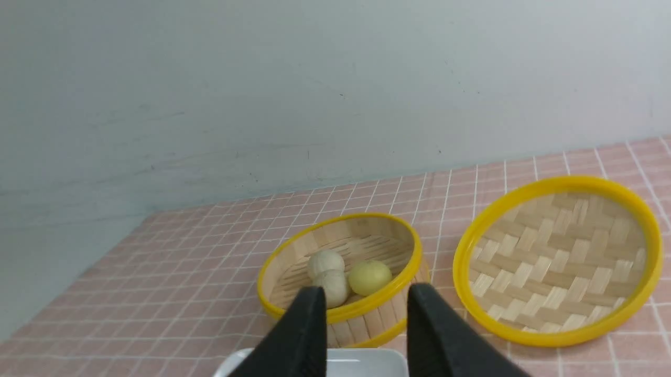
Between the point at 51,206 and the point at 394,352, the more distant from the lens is the point at 51,206.
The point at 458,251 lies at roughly 62.6 centimetres from the camera.
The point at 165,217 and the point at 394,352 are 80.9 centimetres apart.
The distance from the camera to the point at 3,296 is 101.7 centimetres.
